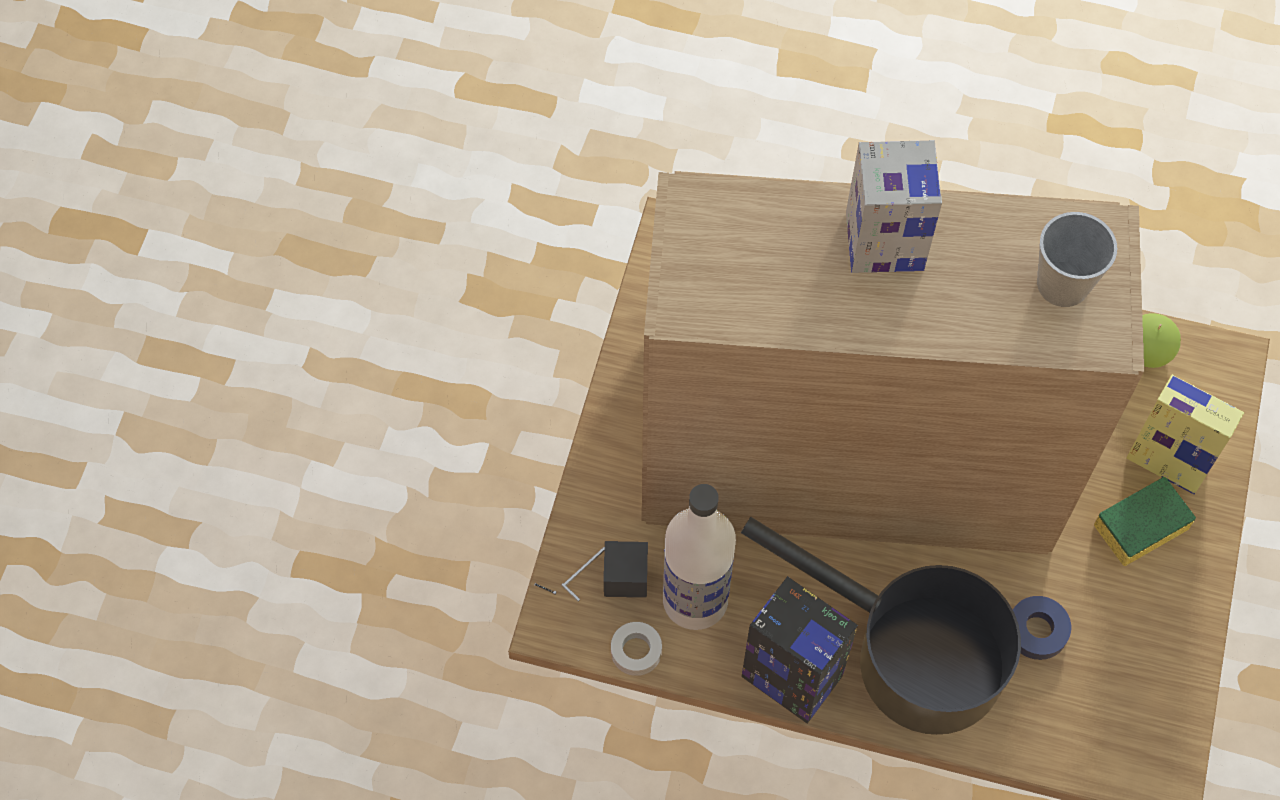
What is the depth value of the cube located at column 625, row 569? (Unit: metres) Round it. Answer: 2.3
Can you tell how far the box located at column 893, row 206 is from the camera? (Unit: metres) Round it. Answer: 1.9
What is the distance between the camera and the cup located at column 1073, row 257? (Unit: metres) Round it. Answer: 2.0
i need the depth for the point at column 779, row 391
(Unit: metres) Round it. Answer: 2.0
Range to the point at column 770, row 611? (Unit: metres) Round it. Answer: 2.2
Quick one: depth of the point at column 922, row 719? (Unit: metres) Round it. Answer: 2.2
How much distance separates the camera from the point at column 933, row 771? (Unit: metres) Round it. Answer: 2.9
